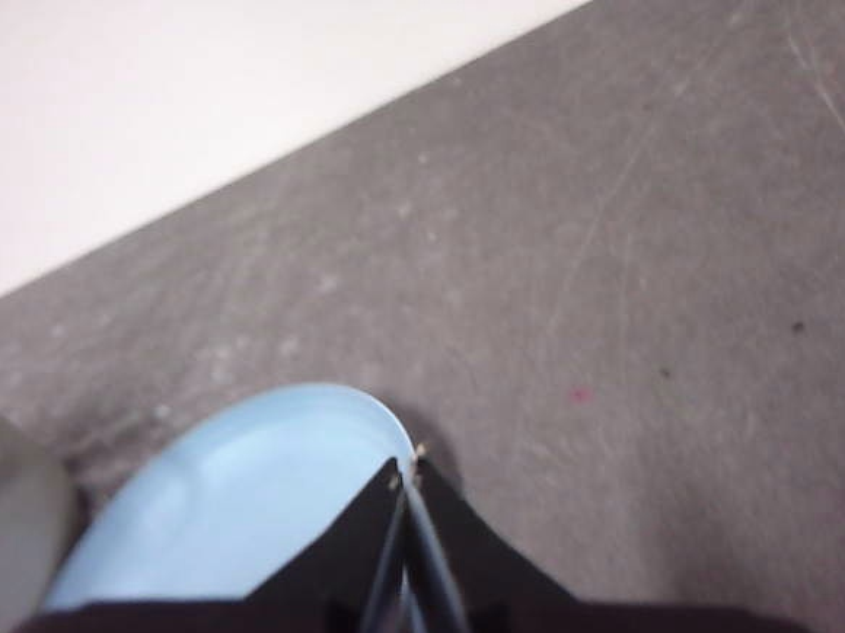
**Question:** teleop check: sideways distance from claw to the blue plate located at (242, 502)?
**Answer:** left by 8.5 cm

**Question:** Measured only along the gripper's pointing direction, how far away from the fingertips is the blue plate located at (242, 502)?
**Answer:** roughly 17.5 cm

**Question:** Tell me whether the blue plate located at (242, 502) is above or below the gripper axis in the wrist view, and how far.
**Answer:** down by 12.7 cm

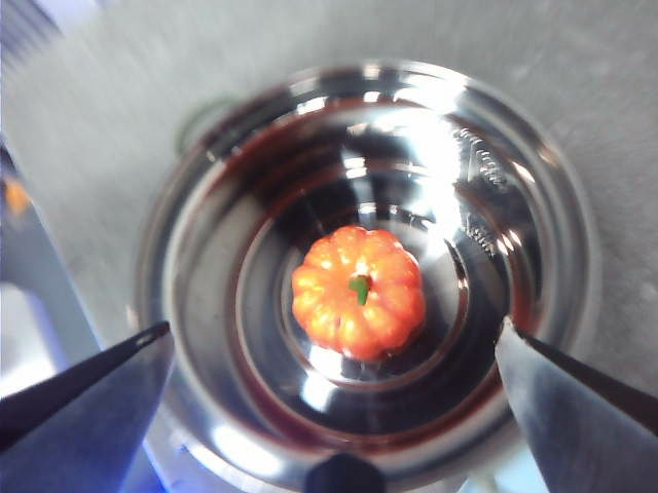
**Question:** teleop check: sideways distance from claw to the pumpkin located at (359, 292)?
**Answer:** right by 1.3 cm

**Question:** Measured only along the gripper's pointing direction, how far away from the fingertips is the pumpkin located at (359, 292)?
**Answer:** roughly 11.6 cm

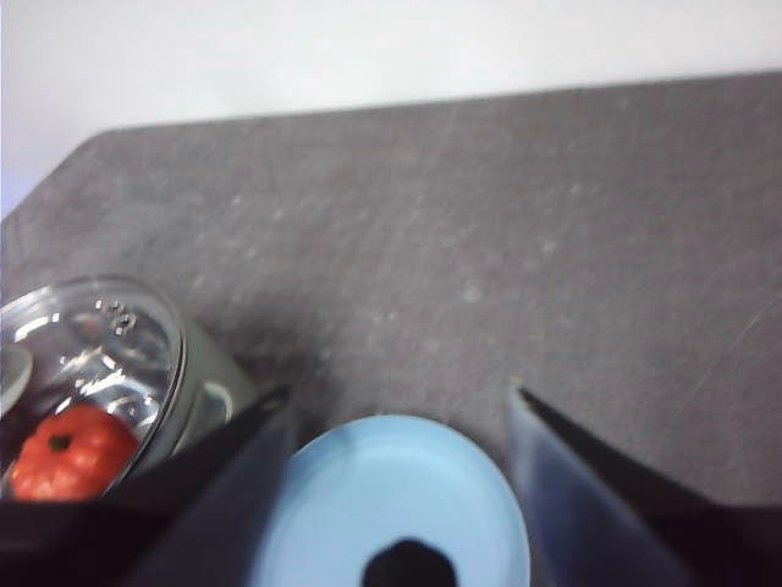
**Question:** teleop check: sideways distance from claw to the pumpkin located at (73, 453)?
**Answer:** left by 21.8 cm

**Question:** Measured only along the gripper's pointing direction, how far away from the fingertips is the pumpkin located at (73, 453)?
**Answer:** roughly 19.1 cm

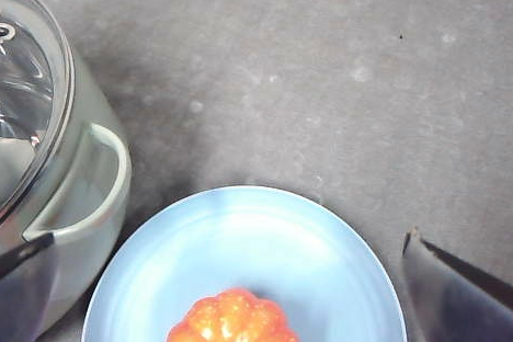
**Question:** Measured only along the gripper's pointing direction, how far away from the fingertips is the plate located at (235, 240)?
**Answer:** roughly 19.6 cm

